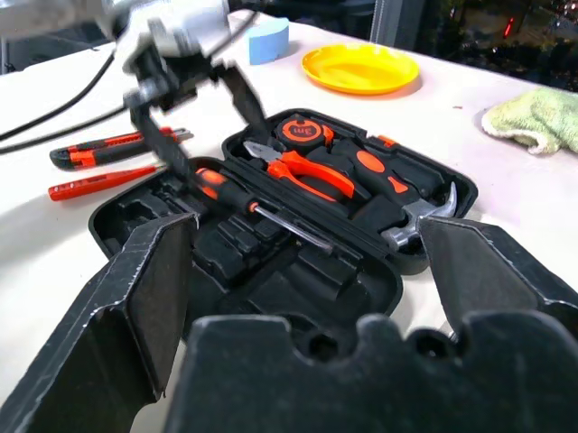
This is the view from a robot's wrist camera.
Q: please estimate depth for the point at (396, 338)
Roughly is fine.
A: 5 centimetres
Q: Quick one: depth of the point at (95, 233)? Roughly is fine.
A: 29 centimetres
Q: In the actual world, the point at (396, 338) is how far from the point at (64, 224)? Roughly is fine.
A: 36 centimetres
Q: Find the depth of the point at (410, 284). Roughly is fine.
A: 28 centimetres
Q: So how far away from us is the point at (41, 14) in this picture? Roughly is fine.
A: 25 centimetres
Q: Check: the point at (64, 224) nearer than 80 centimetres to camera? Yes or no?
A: Yes
